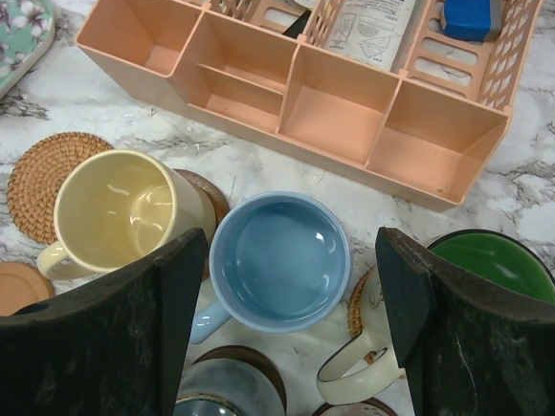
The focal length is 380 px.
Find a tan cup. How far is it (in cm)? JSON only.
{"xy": [124, 205], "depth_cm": 31.5}
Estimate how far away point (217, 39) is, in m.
0.320
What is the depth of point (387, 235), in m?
0.132
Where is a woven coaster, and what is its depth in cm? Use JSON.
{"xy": [43, 167], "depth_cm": 34.8}
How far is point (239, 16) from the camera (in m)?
0.360
